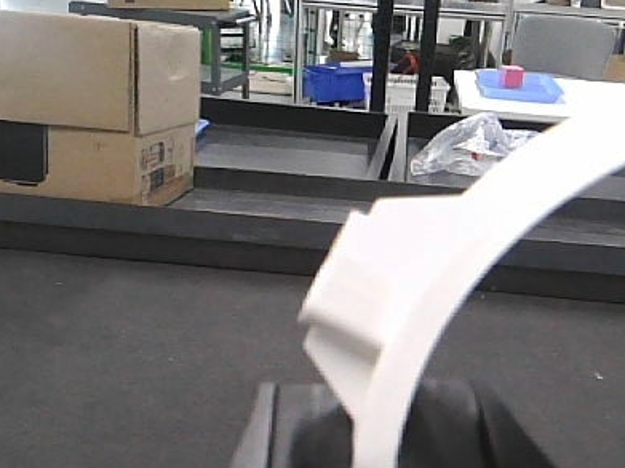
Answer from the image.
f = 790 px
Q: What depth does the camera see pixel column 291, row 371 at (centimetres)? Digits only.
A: 76.8
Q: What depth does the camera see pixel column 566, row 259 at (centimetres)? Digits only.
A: 89.3
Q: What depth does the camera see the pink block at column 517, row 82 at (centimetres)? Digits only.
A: 214.4
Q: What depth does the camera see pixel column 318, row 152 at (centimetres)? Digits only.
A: 160.8
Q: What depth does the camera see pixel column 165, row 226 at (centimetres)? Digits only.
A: 95.5
